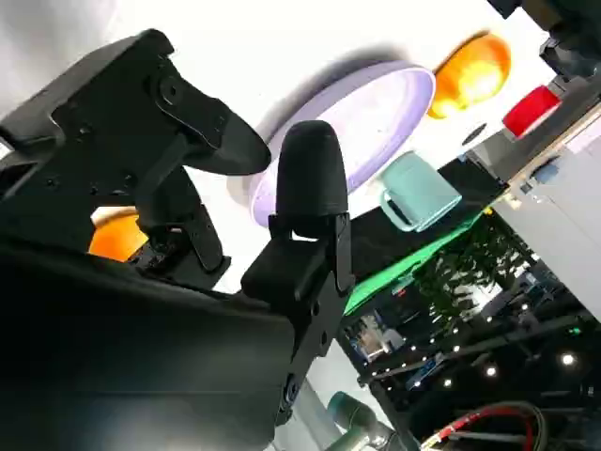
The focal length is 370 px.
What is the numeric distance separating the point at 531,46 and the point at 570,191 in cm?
219.4

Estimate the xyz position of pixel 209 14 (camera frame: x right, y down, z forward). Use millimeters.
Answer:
(-42, -99, 168)

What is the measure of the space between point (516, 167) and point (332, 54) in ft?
6.692

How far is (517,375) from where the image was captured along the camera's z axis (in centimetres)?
362.7

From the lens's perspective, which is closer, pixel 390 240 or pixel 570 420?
pixel 390 240

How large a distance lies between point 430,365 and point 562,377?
48.90 inches

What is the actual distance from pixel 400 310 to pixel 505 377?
1299 millimetres

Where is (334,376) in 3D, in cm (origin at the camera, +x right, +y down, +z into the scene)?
(16.4, 71.1, 177.0)

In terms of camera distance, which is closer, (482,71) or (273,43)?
(273,43)

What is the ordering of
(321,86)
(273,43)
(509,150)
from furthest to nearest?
1. (509,150)
2. (321,86)
3. (273,43)

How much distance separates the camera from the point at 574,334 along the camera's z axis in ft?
10.982

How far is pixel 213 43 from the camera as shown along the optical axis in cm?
18.1

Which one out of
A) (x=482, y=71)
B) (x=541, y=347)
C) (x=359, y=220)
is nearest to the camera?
(x=482, y=71)

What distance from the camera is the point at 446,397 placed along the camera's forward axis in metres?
4.054

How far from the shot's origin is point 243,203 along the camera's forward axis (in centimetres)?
33.4

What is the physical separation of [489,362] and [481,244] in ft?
4.294

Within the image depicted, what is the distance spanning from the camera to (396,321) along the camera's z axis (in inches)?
143.32

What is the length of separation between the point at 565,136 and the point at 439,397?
333.9 centimetres

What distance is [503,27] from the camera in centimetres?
37.0

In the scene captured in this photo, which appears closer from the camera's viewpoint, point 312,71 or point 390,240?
point 312,71

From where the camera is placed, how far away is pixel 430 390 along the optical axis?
4.140 meters

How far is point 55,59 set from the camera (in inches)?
5.74

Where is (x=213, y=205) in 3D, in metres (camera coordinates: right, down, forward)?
(-0.072, -0.020, 0.305)
